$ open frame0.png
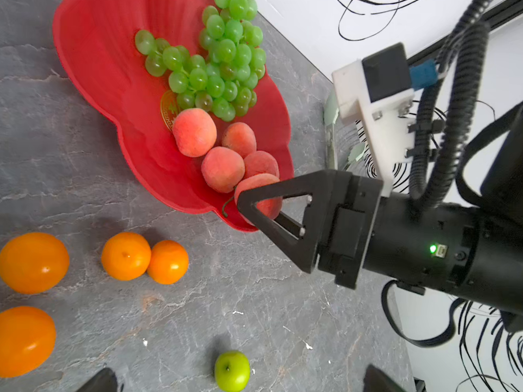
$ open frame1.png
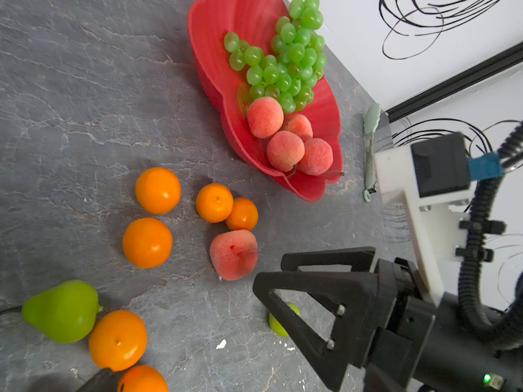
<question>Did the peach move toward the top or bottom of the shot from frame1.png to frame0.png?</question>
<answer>top</answer>
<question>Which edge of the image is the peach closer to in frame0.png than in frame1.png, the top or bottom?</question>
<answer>top</answer>
